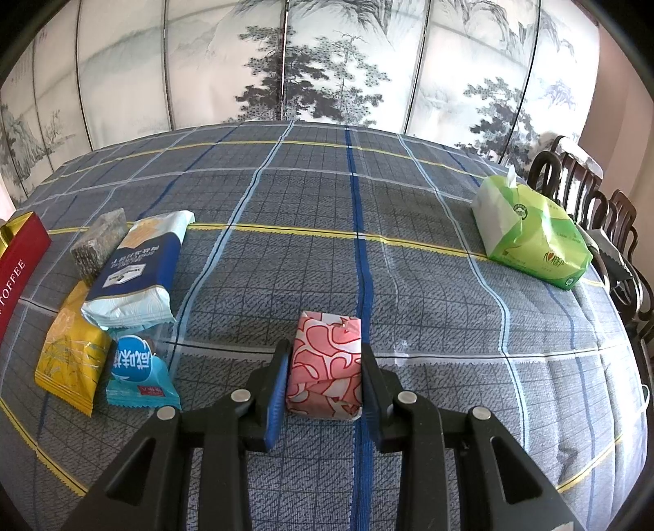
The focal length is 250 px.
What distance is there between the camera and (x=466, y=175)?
0.330 metres

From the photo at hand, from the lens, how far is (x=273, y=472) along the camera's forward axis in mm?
87

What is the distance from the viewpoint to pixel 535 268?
177 millimetres

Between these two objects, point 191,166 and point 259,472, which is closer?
point 259,472

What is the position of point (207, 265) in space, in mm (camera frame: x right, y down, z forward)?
(-80, -12, 162)

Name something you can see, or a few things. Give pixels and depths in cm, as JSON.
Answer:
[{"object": "table", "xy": [450, 286], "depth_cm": 16.7}]

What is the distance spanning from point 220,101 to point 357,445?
1.054 meters

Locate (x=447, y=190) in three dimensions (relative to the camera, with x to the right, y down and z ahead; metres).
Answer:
(0.161, -0.118, 0.278)

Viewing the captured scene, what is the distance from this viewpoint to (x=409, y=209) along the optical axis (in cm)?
23.0

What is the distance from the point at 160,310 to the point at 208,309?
41 mm

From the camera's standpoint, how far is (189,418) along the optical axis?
2.59 inches

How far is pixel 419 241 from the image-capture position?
19.9 cm

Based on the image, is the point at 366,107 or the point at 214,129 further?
the point at 366,107

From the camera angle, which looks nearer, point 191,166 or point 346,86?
point 191,166

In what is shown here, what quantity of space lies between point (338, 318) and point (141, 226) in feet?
0.555

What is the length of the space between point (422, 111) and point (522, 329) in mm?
979

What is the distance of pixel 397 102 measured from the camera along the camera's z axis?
0.749m

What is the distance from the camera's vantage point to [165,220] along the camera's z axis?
16.4cm
